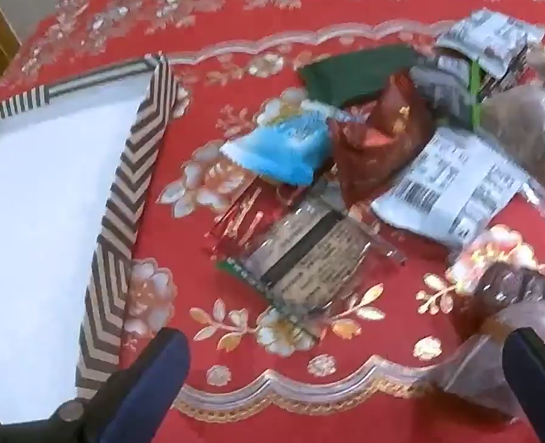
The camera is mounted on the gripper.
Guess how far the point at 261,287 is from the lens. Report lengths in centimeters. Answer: Roughly 17 centimeters.
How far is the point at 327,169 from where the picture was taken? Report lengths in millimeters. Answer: About 215 millimeters.
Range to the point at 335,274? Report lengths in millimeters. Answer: Approximately 164 millimeters.
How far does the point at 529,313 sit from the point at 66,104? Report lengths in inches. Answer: About 14 inches, straight-line.
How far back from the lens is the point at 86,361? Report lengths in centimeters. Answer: Roughly 15 centimeters.
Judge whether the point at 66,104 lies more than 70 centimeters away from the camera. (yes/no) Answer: no
